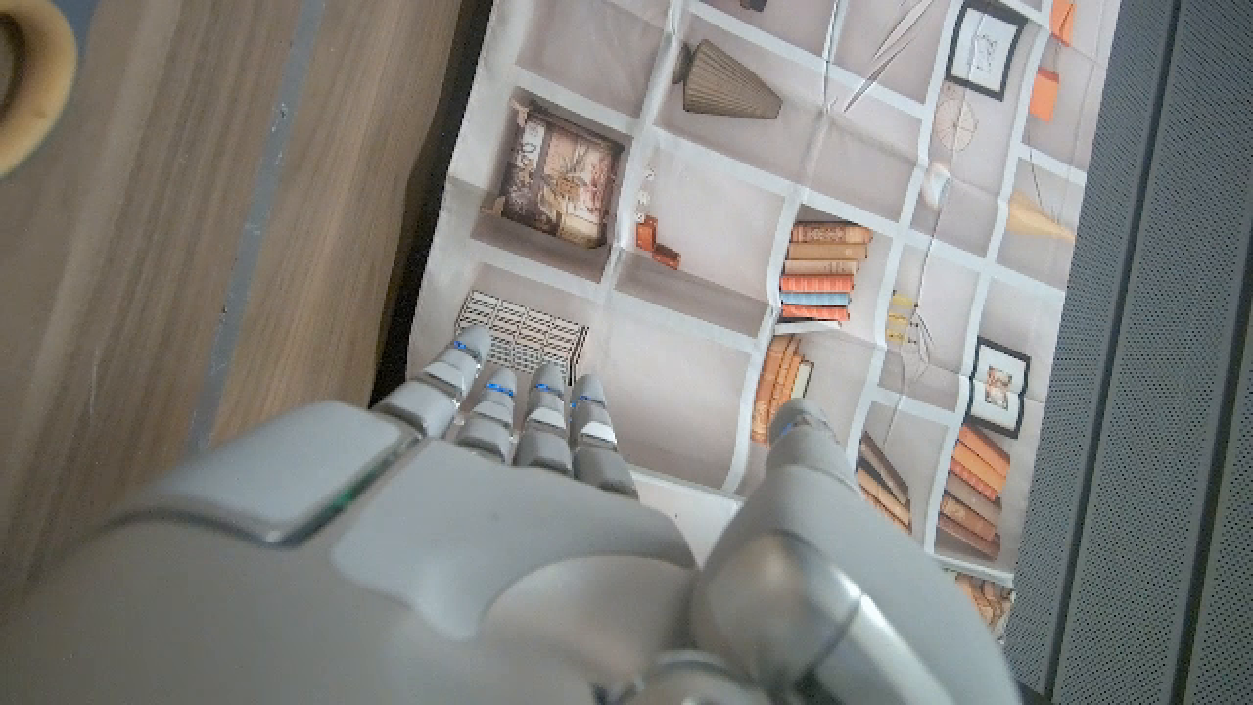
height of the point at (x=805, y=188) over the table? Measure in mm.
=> It's 433 mm up.
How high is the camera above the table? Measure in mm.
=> The camera is at 169 mm.
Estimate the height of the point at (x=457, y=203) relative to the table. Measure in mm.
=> It's 56 mm up.
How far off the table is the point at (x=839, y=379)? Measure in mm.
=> It's 535 mm up.
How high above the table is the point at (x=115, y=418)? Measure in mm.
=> Its height is 0 mm.
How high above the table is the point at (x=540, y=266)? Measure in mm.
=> It's 147 mm up.
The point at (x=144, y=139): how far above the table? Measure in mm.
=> Its height is 0 mm.
